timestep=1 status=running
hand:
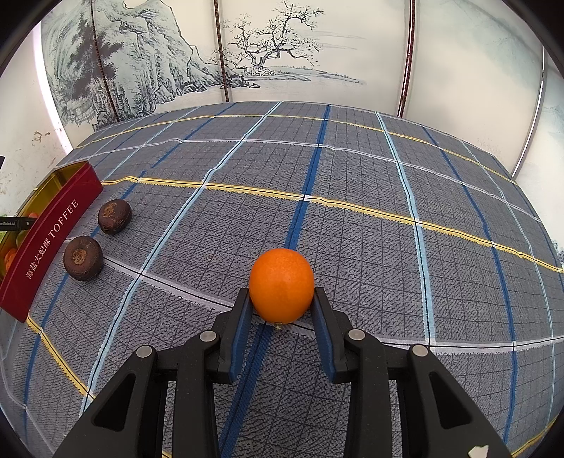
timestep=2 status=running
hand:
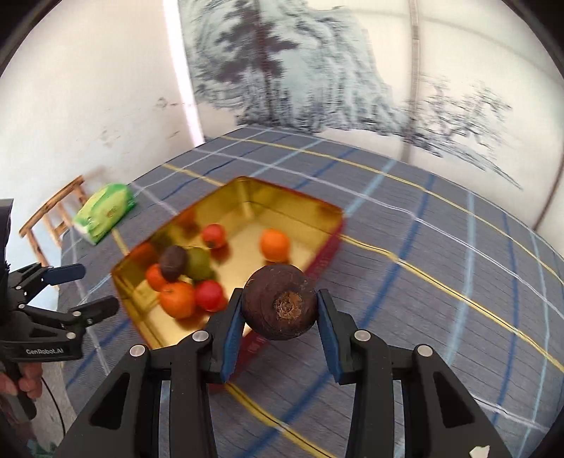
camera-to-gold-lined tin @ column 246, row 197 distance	0.336m.
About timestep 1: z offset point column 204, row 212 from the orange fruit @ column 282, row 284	0.082m.
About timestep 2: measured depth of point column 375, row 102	0.488m.
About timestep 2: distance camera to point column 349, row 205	0.327m.
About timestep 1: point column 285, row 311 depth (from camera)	0.100m.
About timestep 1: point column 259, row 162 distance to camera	0.230m.
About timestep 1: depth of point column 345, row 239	0.156m.
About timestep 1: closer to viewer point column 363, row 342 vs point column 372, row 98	Point column 363, row 342.
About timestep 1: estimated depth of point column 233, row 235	0.163m.
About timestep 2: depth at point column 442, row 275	0.215m.
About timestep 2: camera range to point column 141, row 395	0.043m.
